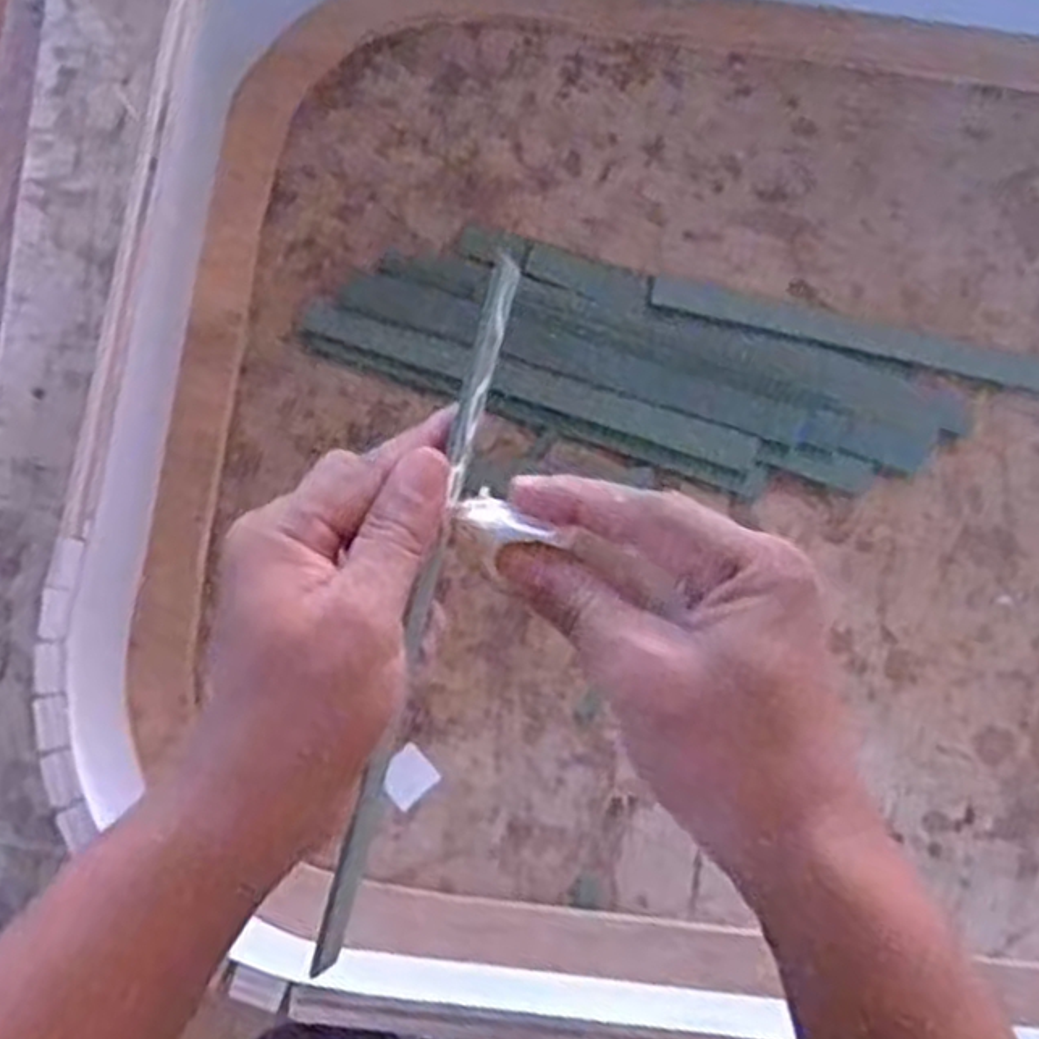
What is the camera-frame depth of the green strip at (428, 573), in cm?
41.7
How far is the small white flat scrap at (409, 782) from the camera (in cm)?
59.3
